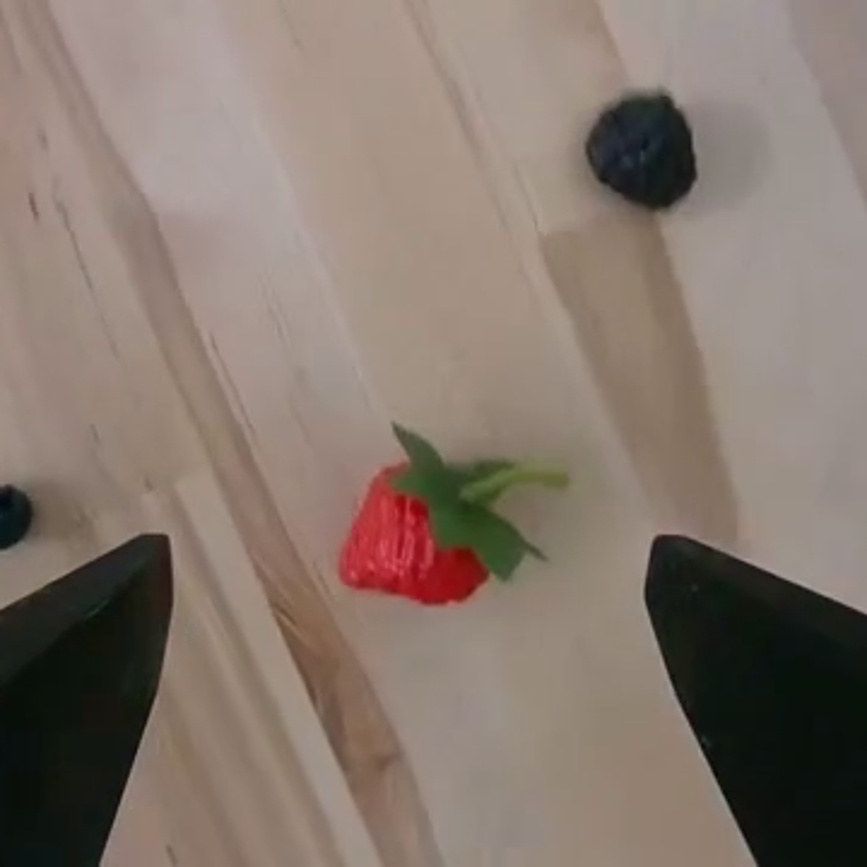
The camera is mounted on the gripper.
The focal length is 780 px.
Of the strawberry @ (425, 531) or the blackberry @ (641, 150), which one would someone be wrong to call the one on the right in this photo?
Answer:
the strawberry
If pixels are streamed from the bottom row upward, does the blackberry @ (641, 150) arrive before the strawberry @ (425, 531)?
Answer:
no
In the camera image, the blackberry @ (641, 150) is absent from which side of the strawberry @ (425, 531): left or right?
Answer:
left
